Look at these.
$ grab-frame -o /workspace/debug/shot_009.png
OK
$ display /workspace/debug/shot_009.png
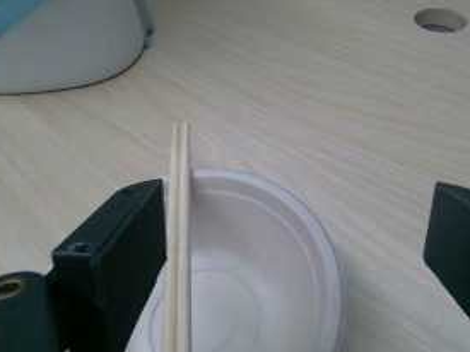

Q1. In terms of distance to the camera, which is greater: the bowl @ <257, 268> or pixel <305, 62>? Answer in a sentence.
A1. For the bowl @ <257, 268> versus pixel <305, 62>, the deeper object is pixel <305, 62>.

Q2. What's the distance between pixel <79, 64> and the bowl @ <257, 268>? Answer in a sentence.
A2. Pixel <79, 64> and the bowl @ <257, 268> are 23.9 centimeters apart.

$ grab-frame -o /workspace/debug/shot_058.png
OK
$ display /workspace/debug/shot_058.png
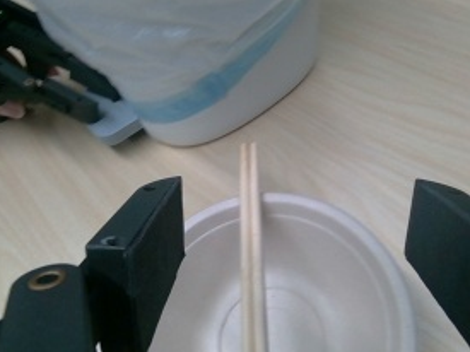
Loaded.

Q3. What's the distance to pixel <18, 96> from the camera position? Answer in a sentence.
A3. From where the picture was taken, pixel <18, 96> is about 27.2 centimeters away.

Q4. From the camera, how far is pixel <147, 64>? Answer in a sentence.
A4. The distance between the lens and pixel <147, 64> is 21.5 centimeters.

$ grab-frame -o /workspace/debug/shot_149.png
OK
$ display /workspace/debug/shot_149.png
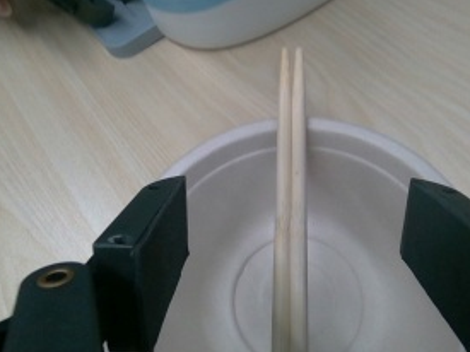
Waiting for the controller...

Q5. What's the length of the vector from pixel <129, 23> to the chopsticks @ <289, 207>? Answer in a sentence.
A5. In the real scene, pixel <129, 23> and the chopsticks @ <289, 207> are separated by 17.7 centimeters, point to point.

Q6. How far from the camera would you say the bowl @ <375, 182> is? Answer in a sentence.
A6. The range from the camera to the bowl @ <375, 182> is 14.8 centimeters.

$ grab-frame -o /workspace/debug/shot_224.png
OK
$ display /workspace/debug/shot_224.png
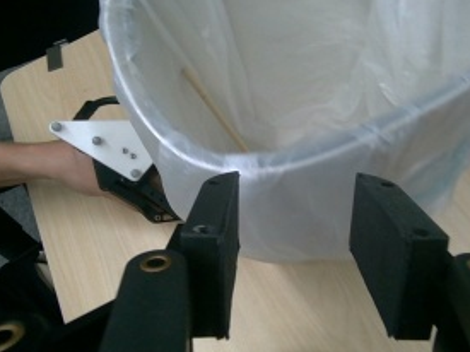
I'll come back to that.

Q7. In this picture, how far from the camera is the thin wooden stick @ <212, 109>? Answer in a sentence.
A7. The distance from the camera to the thin wooden stick @ <212, 109> comes out to 32.7 centimeters.

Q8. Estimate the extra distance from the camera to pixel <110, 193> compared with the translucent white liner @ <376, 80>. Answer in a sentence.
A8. Pixel <110, 193> sits deeper in the scene than the translucent white liner @ <376, 80>, by 5.0 centimeters.

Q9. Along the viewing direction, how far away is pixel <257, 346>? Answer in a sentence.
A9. Pixel <257, 346> sits 34.1 centimeters from the camera.

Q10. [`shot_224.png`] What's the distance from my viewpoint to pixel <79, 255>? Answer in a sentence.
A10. The distance from the camera to pixel <79, 255> is 41.4 centimeters.

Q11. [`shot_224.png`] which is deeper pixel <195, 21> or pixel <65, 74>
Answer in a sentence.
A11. From the camera's viewpoint, the farther of pixel <195, 21> and pixel <65, 74> is pixel <65, 74>.

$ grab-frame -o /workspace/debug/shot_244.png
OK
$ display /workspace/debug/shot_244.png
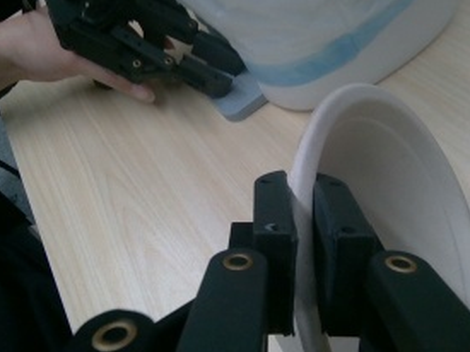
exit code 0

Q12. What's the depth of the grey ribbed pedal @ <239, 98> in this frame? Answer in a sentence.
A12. Along the camera's viewing axis, the grey ribbed pedal @ <239, 98> is 28.8 centimeters out.

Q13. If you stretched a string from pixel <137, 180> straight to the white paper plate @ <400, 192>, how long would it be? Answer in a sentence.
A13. distance from pixel <137, 180> to the white paper plate @ <400, 192> is roughly 20.0 centimeters

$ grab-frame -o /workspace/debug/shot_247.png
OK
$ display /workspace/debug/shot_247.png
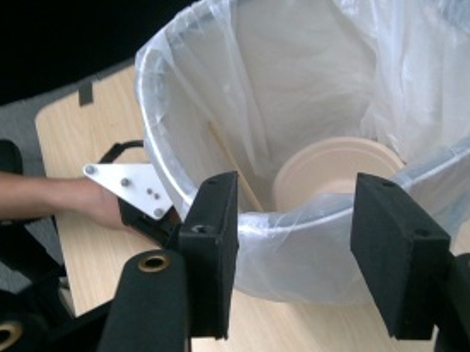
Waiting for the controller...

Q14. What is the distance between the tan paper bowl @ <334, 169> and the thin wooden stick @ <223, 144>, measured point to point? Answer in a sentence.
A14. The distance of the tan paper bowl @ <334, 169> from the thin wooden stick @ <223, 144> is about 12.0 centimeters.

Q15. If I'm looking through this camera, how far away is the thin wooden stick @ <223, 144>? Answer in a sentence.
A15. The thin wooden stick @ <223, 144> lies at roughly 33.5 centimeters from the camera.

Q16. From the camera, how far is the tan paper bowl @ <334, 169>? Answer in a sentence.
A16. The tan paper bowl @ <334, 169> sits 37.3 centimeters from the camera.

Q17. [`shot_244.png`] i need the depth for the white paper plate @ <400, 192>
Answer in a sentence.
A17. Looking through the camera, the white paper plate @ <400, 192> is about 16.7 centimeters away.

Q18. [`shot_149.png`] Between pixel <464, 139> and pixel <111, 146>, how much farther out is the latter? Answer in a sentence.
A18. Taking pixel <464, 139> as the reference, pixel <111, 146> is farther away by 2.9 centimeters.

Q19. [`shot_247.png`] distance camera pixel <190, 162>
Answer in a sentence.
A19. The estimated depth of pixel <190, 162> from the camera is 24.0 centimeters.

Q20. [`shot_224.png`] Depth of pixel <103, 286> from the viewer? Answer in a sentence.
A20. Pixel <103, 286> lies at roughly 39.4 centimeters from the camera.

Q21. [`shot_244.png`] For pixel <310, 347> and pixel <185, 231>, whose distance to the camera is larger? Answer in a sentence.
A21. Of pixel <310, 347> and pixel <185, 231>, the camera is farther from pixel <185, 231>.

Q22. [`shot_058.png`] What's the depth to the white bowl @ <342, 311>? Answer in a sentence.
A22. The white bowl @ <342, 311> sits 19.9 centimeters from the camera.

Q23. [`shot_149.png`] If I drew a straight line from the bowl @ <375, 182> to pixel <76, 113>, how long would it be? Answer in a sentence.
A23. The segment joining the bowl @ <375, 182> and pixel <76, 113> has a length of 17.6 centimeters.

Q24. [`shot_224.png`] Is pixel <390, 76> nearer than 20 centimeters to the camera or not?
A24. No

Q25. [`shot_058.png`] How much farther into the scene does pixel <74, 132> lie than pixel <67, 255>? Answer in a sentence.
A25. The depth of pixel <74, 132> exceeds that of pixel <67, 255> by 7.7 centimeters.

